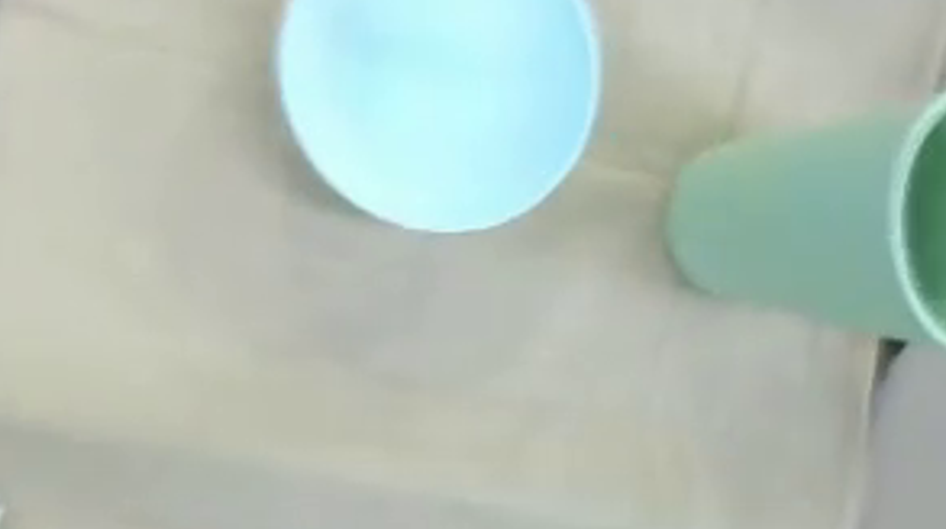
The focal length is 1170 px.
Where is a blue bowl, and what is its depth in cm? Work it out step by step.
Location: (440, 62)
Opposite edges: (276, 64), (602, 64)
Apparent size = 602 - 276 = 326 px
Real size ≈ 11.6 cm
Distance = focal length * real size / apparent size = 1170 * 11.6 / 326 = 41.6 cm
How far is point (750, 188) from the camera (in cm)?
41.5
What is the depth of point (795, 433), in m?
0.512
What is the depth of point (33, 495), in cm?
39.5
